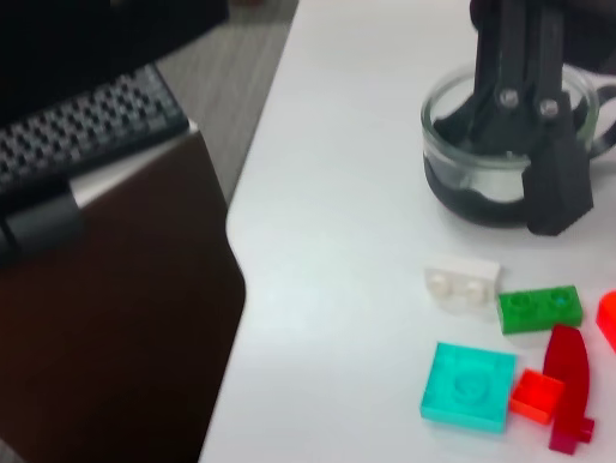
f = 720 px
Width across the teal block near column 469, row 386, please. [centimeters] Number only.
3.1

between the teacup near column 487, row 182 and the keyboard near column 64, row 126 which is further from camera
keyboard

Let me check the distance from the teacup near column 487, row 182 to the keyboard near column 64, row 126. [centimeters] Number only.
56.1

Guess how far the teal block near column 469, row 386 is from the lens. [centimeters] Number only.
28.2

